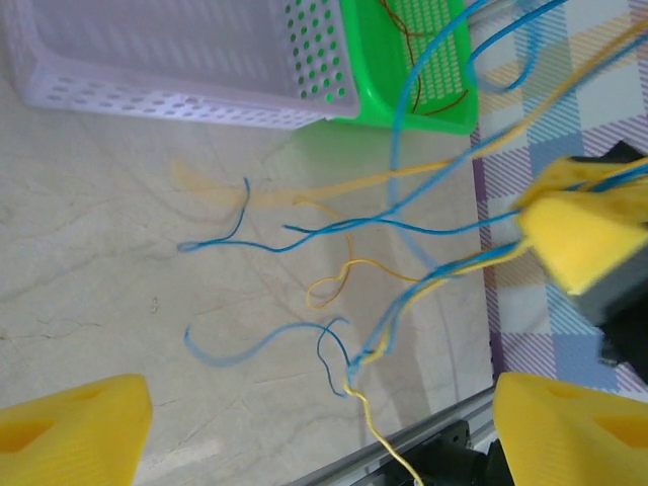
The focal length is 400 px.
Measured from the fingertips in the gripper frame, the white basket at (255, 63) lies 0.061 metres to the left, 0.062 metres up and 0.355 metres forward.
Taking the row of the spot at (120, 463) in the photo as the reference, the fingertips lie above it.
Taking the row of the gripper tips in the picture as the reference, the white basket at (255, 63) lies above it.
